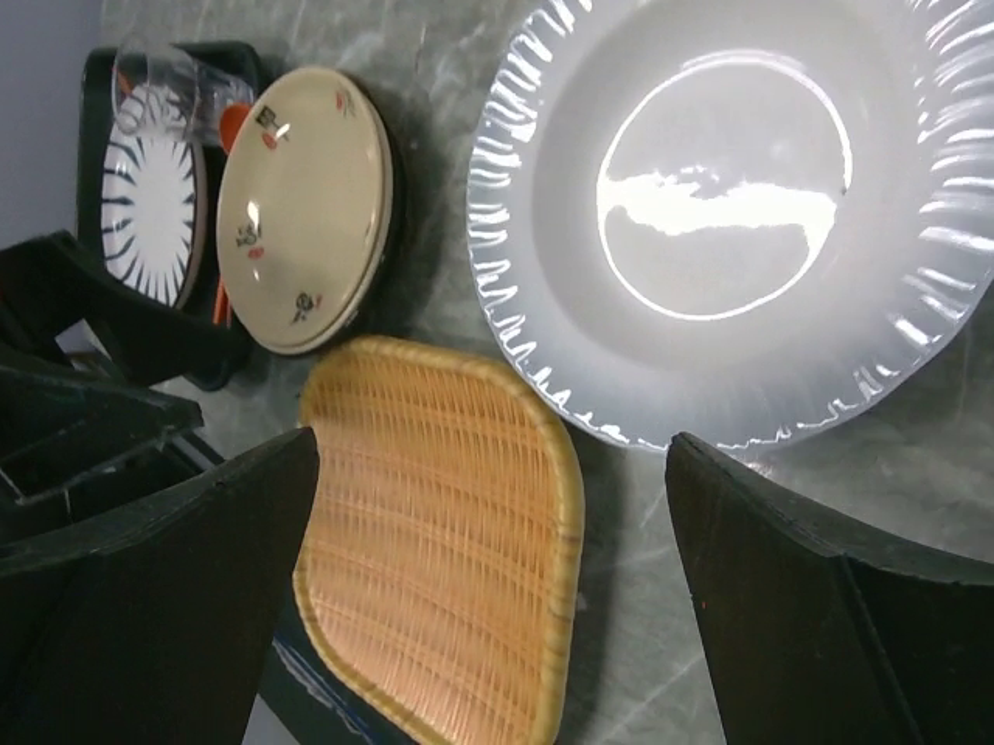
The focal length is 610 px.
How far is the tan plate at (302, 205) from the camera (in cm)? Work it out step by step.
Physical span ~ 15.3 cm
Edge pixels: (280, 351), (325, 69)
Span in the image = sqrt((325 - 280)**2 + (351 - 69)**2) = 286 px
Depth = focal length * physical span / span in the image = 610 * 15.3 / 286 = 32.6 cm
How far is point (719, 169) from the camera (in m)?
0.214
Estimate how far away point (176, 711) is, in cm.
8.8
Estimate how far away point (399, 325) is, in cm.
33.8
